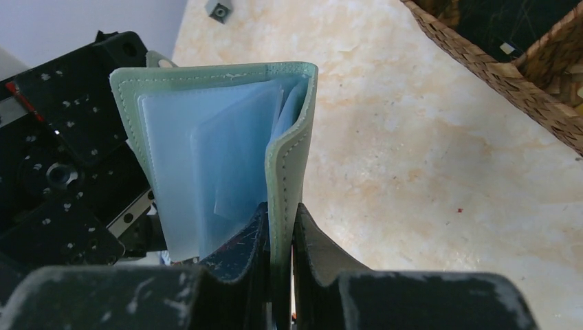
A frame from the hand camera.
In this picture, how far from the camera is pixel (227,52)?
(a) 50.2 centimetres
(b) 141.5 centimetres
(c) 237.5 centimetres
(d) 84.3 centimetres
a
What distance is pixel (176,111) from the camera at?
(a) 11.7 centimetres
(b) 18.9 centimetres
a
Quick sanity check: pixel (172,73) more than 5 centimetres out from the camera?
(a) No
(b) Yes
b
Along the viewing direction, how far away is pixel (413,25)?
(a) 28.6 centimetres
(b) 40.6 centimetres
a
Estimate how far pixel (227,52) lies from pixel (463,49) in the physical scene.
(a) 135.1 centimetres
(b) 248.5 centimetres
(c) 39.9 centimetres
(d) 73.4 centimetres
c
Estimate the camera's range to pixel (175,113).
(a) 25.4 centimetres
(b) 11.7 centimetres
b
